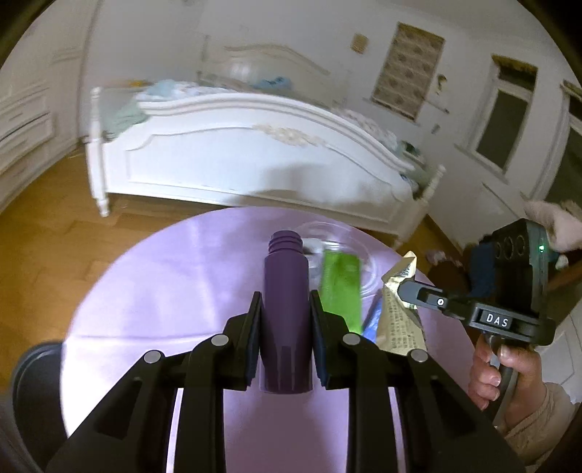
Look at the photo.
Query: Need to know if the surface at (146,190) is further from the camera than the surface at (467,220).
Result: no
Query: Give an estimate of the distance between the surface at (146,190) and the surface at (283,160). A rough figure will do.
Result: 62 cm
Query: Is the surface at (345,345) nearer to the camera than the surface at (283,160), or the other way round?
Result: the surface at (345,345)
